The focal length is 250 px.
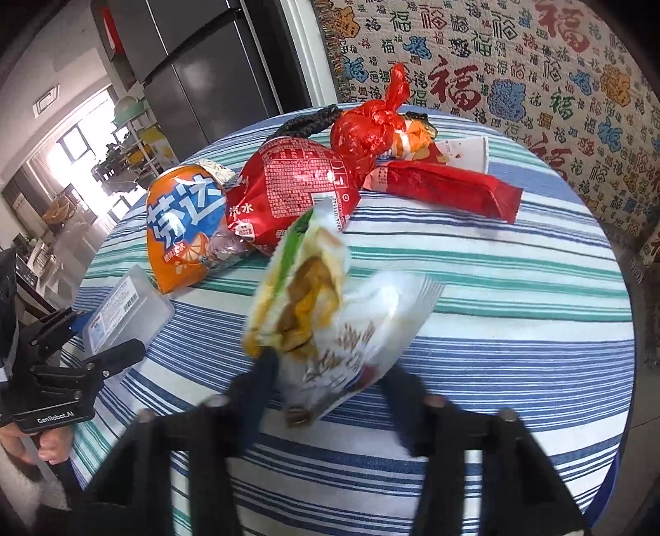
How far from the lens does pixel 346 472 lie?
0.305 feet

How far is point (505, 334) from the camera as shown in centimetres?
11.2

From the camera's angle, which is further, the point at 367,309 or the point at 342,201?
the point at 342,201

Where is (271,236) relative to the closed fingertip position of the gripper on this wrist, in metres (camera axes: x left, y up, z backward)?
(0.034, 0.065, -0.019)

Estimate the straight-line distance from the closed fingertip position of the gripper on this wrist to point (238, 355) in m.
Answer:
0.053

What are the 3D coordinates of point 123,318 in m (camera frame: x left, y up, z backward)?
(0.142, -0.024, -0.135)

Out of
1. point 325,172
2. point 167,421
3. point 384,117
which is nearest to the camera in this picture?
point 167,421

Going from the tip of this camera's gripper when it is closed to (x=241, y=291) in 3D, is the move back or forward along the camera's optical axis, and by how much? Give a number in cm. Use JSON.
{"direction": "forward", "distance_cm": 3.6}

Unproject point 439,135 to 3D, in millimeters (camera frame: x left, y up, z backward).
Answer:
(-140, 182, -249)

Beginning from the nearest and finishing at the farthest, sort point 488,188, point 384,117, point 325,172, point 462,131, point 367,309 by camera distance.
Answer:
point 367,309 < point 488,188 < point 325,172 < point 384,117 < point 462,131

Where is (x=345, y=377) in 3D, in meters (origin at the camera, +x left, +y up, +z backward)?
(-0.008, -0.038, -0.098)

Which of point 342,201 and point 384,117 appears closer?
point 342,201

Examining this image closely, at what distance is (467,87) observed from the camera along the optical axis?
34.2 cm

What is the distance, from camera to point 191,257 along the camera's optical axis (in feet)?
0.502

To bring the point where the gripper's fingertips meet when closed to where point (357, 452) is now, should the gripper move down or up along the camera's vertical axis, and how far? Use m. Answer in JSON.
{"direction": "down", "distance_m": 0.041}

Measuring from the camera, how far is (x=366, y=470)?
9.2 cm

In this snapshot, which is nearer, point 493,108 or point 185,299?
point 185,299

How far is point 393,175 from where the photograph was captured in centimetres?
17.7

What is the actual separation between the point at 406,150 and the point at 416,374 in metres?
0.198

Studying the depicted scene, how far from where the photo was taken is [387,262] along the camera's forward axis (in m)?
0.156

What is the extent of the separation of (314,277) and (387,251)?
0.258ft

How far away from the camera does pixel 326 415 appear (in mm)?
110

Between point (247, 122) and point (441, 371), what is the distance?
0.840m

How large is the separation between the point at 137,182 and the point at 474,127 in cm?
223.5

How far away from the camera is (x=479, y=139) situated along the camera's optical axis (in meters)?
0.156

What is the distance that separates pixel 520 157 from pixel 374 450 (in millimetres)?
325

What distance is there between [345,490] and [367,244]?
0.146 metres
